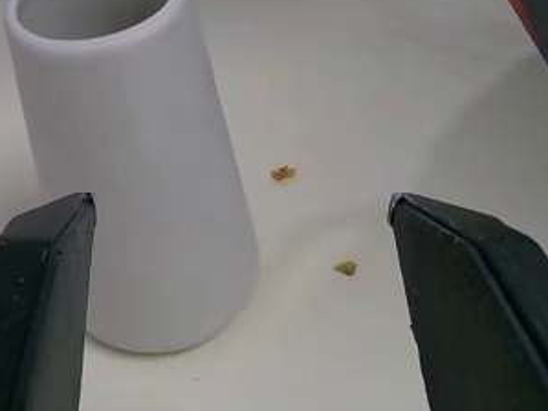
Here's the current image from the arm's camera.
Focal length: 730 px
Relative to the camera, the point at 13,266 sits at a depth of 7 centimeters.
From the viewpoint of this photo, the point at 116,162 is 19 centimeters away.
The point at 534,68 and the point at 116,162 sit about 24 centimeters from each other.
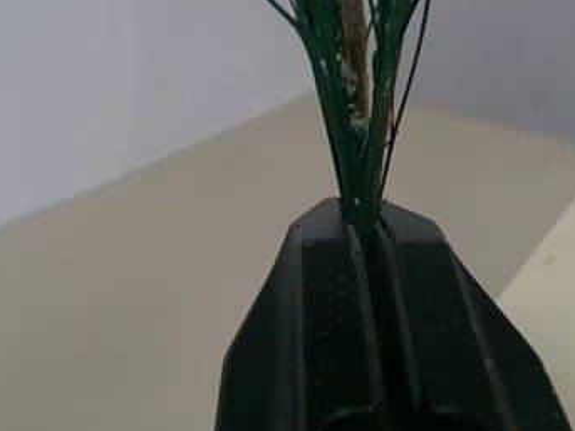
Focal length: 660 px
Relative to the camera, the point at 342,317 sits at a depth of 7 centimeters.
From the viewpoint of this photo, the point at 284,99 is 76 centimeters away.
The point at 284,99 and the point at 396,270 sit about 70 centimeters from each other.
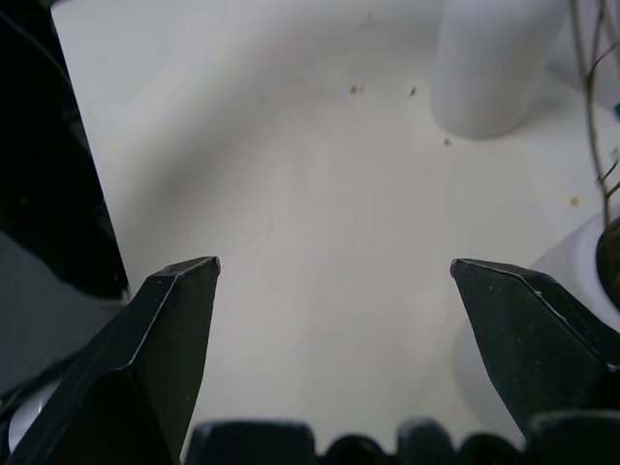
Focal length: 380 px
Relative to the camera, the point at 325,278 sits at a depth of 25 centimeters.
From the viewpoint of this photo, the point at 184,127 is 33 centimeters away.
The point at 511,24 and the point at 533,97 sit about 8 centimeters from each other.
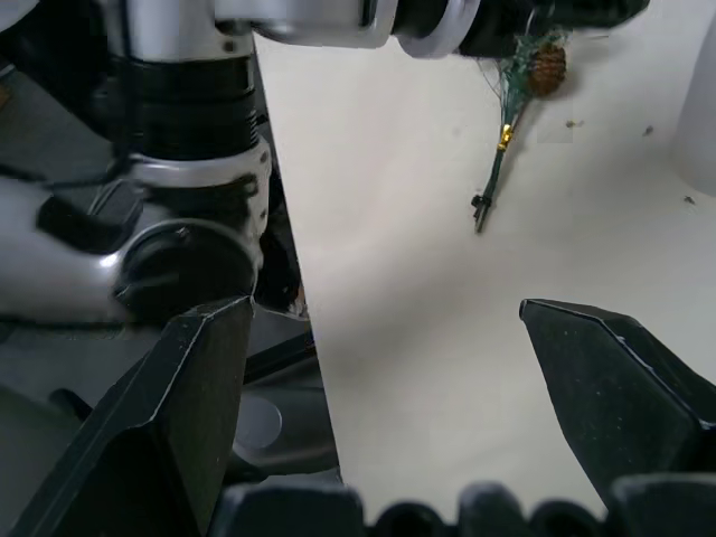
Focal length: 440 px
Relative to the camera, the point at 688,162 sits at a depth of 28 centimeters.
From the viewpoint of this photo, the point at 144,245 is 21 centimeters away.
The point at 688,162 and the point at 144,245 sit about 32 centimeters from each other.
